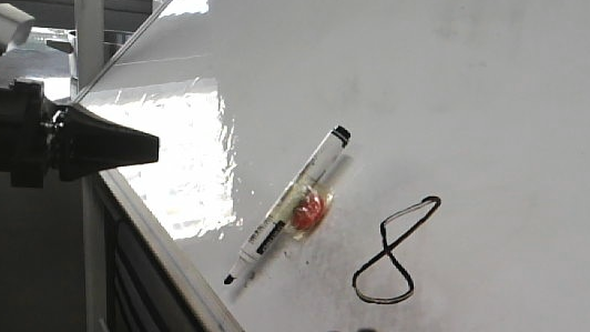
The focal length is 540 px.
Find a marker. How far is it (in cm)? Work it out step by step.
Pixel: (336, 140)
Edge pixels: (227, 283), (345, 129)
Size in pixels = sqrt((345 - 227)^2 + (283 - 129)^2) = 194 px
True size ≈ 14.5 cm
Distance from the camera = focal length * true size / size in pixels = 540 * 14.5 / 194 = 40.4 cm
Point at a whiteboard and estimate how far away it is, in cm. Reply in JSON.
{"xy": [528, 98], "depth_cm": 33.7}
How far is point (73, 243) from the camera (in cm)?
99.5
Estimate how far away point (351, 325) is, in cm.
32.3
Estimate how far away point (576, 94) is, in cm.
31.8
